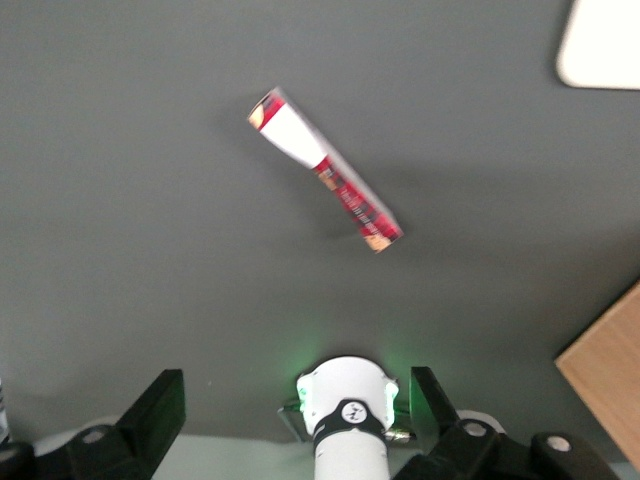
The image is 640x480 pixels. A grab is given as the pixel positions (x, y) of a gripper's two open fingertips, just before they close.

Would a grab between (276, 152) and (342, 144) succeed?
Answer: Yes

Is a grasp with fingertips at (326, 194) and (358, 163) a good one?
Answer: Yes

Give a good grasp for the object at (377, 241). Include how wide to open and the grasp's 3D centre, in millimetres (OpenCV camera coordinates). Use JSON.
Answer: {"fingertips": [[320, 182], [347, 157]], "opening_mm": 50, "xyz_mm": [15, -100, 515]}

